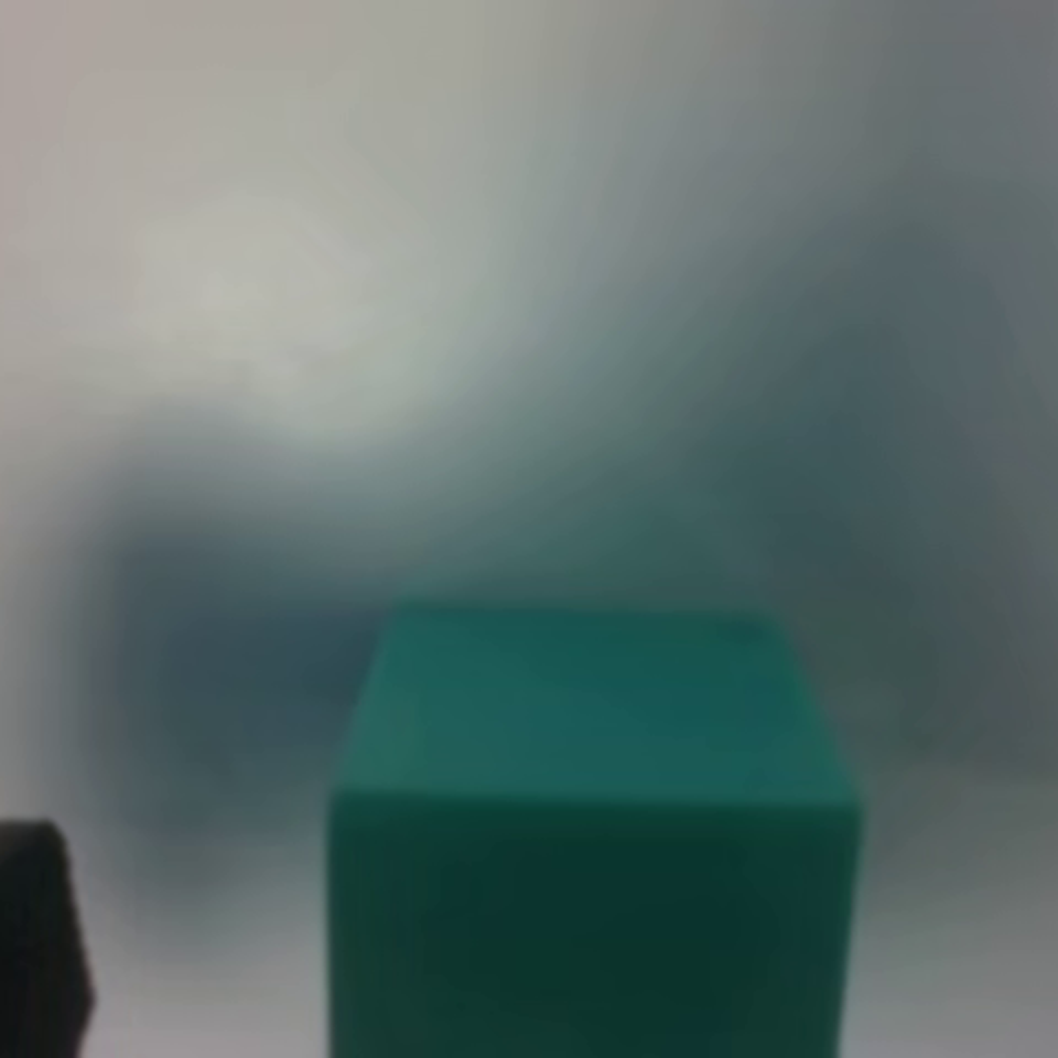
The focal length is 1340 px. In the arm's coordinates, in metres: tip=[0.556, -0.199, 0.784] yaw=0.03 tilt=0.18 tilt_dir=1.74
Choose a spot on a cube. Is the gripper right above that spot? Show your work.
Cube: pixel (591, 818)
Where the gripper would land: (601, 865)
Offset right in the picture ≈ -0.001 m
Offset up in the picture ≈ 0.010 m
Picture right, in the arm's axes = (cos(yaw), sin(yaw)) = (cos(0.03), sin(0.03)) = (1.000, 0.030)
Picture up, in the arm's axes = (-sin(yaw), cos(yaw)) = (-0.030, 1.000)
Move = offset right × picture right + offset up × picture up = -0.001 × (1.000, 0.030) + 0.010 × (-0.030, 1.000) = (-0.001, 0.010) m
Goal = tip + move = (0.556, -0.199) + (-0.001, 0.010) = (0.555, -0.189) m
Distance to move = √((-0.001)² + 0.010²) = 0.010 m
Lined up (within 0.02 m)? 0.010 < 0.02, so yes
